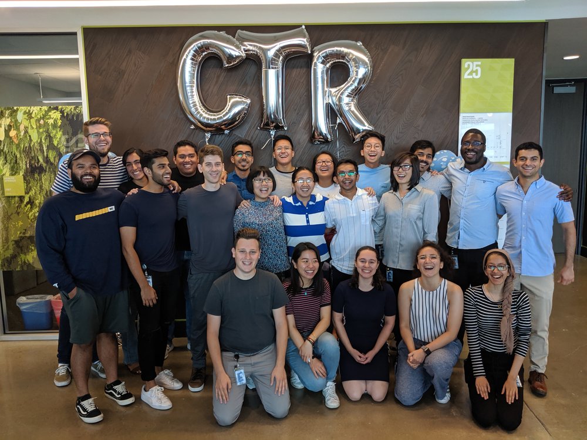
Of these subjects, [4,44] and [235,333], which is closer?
[235,333]

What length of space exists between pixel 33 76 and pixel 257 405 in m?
3.57

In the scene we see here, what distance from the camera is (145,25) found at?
383 centimetres

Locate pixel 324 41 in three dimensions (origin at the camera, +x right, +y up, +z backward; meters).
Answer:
(0.29, 1.66, -3.85)

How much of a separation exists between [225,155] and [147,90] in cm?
95

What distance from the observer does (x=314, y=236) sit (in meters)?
3.03

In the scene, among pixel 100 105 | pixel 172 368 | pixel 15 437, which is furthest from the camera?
pixel 100 105

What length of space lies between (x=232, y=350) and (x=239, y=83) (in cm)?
247

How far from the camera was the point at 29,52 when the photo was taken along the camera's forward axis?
12.7ft

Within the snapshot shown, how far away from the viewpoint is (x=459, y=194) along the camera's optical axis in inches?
128

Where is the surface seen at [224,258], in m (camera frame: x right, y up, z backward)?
(-0.48, -0.27, -2.88)

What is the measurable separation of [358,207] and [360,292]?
0.62 m

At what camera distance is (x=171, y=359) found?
3.48m

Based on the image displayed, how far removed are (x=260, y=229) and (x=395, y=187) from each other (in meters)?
1.09

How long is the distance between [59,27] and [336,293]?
349cm

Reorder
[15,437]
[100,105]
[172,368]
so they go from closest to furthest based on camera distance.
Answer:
[15,437] < [172,368] < [100,105]

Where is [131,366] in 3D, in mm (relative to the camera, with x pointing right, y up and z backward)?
(-1294, -1172, -3285)

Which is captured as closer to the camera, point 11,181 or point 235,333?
point 235,333

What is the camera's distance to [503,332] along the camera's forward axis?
8.57ft

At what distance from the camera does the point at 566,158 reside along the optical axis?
6961 mm

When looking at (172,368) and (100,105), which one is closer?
(172,368)

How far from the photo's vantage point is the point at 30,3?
338 cm

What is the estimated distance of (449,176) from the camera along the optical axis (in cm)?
336
